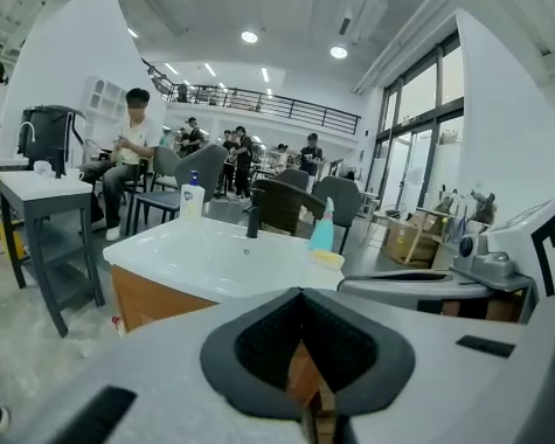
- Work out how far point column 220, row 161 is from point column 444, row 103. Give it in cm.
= 403.5
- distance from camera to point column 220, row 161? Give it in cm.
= 111.1
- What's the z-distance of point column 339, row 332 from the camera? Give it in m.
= 0.072
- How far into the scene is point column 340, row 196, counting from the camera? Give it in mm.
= 1473
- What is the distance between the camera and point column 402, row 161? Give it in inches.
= 133.2
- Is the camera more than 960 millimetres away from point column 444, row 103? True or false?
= true
